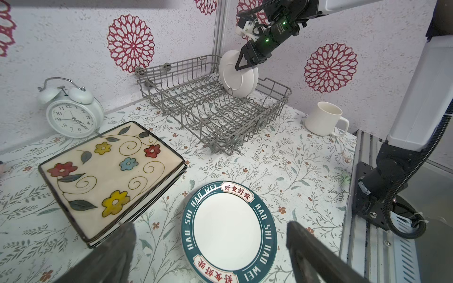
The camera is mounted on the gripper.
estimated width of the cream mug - 14.4 cm.
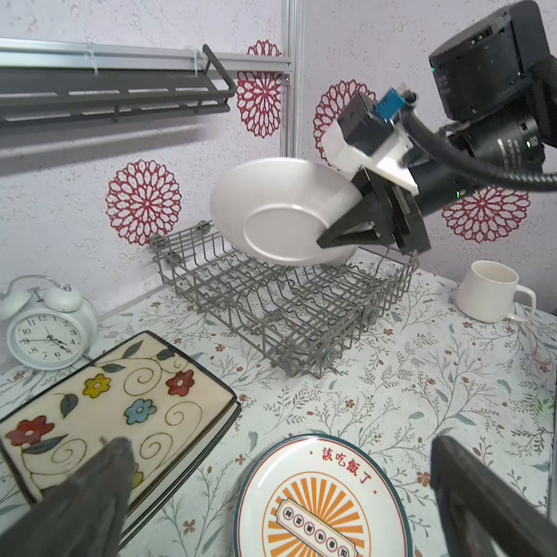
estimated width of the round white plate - 13.8 cm.
